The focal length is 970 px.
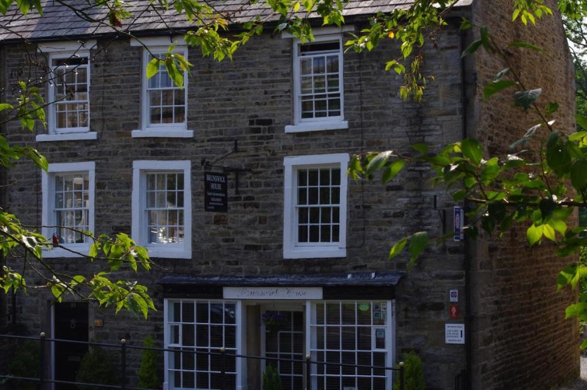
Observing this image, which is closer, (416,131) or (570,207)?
(570,207)

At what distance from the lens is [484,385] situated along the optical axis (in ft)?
56.9

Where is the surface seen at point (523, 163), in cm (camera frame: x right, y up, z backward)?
(84, 11, -355)

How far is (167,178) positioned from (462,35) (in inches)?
257

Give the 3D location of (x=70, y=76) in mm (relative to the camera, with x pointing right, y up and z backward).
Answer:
(-4696, 2492, -20527)

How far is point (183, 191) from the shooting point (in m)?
19.4

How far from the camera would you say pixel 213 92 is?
1905cm

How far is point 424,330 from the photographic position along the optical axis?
56.9 ft

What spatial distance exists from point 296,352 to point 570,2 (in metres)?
10.3

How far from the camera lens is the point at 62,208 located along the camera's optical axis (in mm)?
20114

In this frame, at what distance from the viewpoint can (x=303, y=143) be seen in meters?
18.4

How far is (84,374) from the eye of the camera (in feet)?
61.7

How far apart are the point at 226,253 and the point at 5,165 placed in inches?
476

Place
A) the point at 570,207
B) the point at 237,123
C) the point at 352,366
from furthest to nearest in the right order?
the point at 237,123 → the point at 352,366 → the point at 570,207

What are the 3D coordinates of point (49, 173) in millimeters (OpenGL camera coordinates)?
(-5019, 448, -20088)

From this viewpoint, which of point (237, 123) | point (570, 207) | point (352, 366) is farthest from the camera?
point (237, 123)

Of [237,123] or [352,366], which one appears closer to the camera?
[352,366]

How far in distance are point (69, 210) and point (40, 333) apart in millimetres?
2549

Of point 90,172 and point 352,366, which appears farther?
point 90,172

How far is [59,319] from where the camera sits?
2019 centimetres

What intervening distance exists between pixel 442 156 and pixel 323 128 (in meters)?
14.8

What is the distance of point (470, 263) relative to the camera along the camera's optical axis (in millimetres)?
17326

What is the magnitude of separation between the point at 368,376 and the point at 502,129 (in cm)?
535
